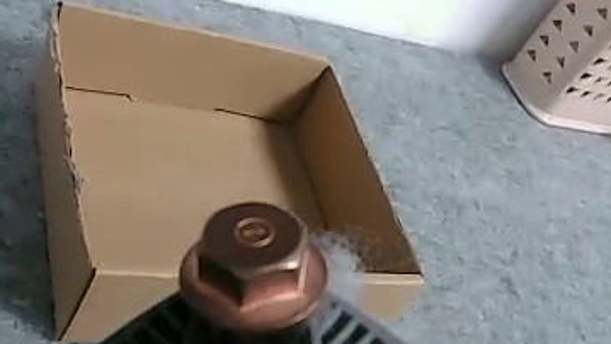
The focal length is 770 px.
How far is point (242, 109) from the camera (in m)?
0.43
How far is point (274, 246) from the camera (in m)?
0.11
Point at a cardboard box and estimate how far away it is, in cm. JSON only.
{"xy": [169, 125], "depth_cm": 40.8}
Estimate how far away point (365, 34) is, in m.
0.58
